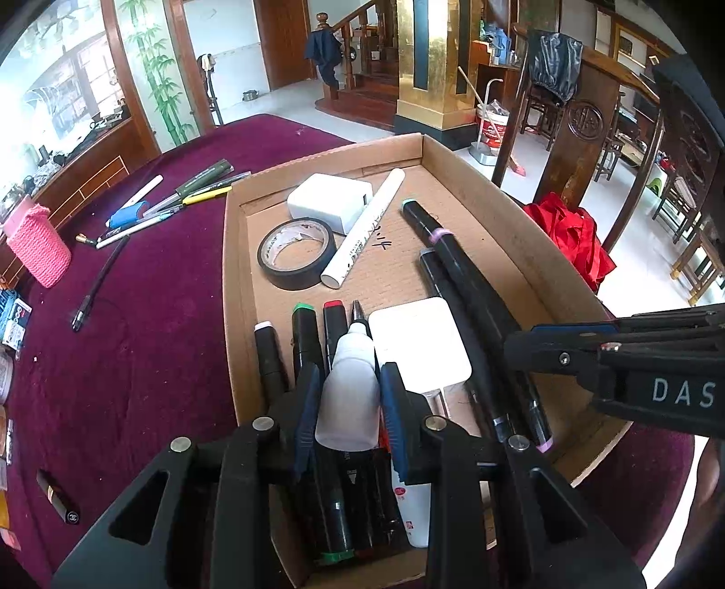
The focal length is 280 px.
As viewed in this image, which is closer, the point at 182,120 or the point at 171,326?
the point at 171,326

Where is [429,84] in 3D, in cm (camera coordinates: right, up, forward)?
(54.9, 143.9, 141.6)

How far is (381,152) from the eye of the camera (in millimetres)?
247

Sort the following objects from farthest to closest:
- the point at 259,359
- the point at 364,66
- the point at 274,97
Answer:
the point at 274,97 > the point at 364,66 > the point at 259,359

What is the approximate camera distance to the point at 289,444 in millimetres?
72

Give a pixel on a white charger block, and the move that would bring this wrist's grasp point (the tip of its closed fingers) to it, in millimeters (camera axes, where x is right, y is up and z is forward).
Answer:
(329,206), offset (-14, 104, 73)

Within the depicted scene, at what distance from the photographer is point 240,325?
0.518 ft

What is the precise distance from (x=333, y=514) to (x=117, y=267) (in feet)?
1.074

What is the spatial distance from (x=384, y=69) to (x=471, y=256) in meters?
3.263

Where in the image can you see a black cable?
(103, 273)

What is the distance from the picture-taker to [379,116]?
82.49 inches

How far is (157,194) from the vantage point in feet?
1.078

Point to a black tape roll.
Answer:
(297, 258)

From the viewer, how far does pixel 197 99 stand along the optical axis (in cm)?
78.4

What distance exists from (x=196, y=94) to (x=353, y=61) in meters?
2.587

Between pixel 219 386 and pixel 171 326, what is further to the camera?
pixel 171 326

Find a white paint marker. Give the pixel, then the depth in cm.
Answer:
(363, 231), 19.8 cm

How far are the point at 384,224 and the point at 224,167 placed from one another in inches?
9.39

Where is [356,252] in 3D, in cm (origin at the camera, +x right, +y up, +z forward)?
(0.6, 3.2, 19.2)

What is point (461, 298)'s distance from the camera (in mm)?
154

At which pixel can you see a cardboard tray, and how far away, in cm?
[236,254], 19.4 cm

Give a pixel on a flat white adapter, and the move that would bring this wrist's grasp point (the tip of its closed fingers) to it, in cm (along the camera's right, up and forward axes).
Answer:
(419,345), offset (3.6, 1.1, 0.4)

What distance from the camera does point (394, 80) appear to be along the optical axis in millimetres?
2091
